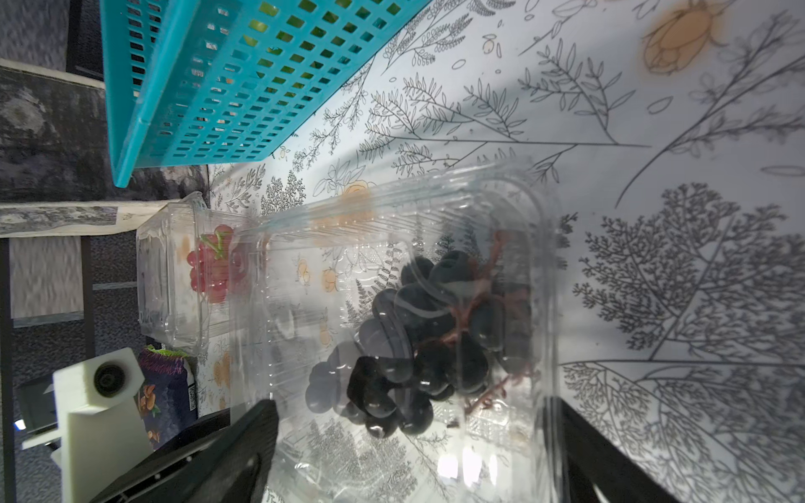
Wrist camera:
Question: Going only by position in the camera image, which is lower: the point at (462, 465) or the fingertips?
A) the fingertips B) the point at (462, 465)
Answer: B

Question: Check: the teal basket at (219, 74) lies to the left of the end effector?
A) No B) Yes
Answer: B

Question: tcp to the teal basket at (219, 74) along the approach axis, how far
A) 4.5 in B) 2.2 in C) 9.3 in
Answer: A

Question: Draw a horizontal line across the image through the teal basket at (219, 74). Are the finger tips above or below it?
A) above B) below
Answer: B

